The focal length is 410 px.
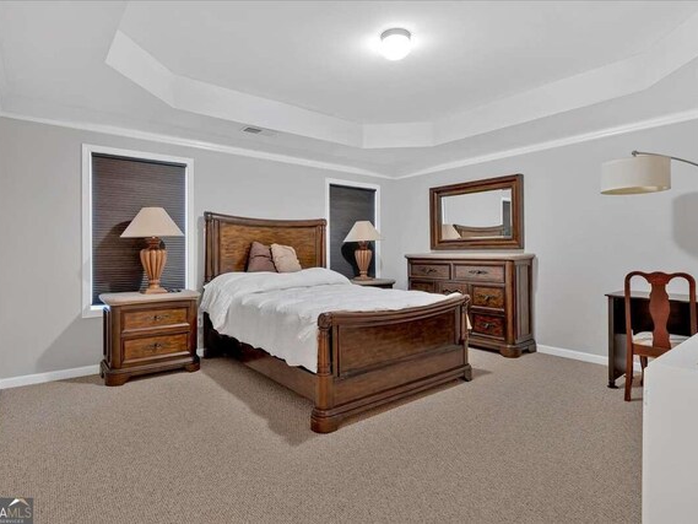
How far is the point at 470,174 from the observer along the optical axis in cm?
508

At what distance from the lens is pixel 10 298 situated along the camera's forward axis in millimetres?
3318

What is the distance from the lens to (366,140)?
471 cm

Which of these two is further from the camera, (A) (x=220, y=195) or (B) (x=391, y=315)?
(A) (x=220, y=195)

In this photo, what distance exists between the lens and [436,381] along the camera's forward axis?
126 inches

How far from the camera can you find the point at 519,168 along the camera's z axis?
15.1 feet

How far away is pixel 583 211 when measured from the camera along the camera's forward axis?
4.11 m

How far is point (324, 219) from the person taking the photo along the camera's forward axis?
5.26m

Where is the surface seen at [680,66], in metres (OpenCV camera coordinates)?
(2.13, -1.25, 2.67)

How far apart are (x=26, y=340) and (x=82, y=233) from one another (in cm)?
98

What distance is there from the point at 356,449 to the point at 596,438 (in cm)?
140

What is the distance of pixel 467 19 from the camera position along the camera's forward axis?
256cm

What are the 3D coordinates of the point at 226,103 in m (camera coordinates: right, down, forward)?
(-1.08, -1.40, 3.65)

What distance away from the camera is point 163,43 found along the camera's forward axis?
281cm

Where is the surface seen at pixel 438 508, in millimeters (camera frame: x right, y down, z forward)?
(385, 1060, 1781)

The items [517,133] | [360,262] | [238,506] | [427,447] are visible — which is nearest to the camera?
[238,506]

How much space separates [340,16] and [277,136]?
1.80m

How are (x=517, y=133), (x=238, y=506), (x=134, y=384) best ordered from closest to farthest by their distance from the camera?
1. (x=238, y=506)
2. (x=134, y=384)
3. (x=517, y=133)

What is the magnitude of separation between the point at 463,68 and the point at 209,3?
190cm

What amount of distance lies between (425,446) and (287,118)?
3.15 metres

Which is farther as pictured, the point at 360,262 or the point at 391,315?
the point at 360,262

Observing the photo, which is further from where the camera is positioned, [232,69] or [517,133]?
[517,133]

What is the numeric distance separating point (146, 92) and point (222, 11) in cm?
100
